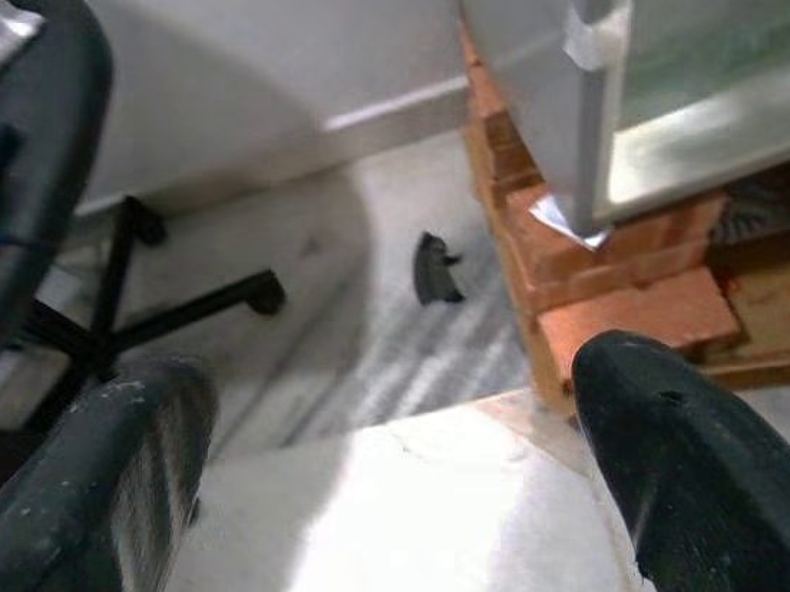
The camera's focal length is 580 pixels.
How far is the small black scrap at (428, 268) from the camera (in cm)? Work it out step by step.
True size ≈ 5.9 cm
Edges: (413, 270), (452, 266)
Size in the image = √((452 - 413)² + (270 - 266)²) = 39 px
Distance = focal length × true size / size in the image = 580 × 5.9 / 39 = 87.7 cm
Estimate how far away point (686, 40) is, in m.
0.527
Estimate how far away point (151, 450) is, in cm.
7.2
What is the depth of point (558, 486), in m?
0.722
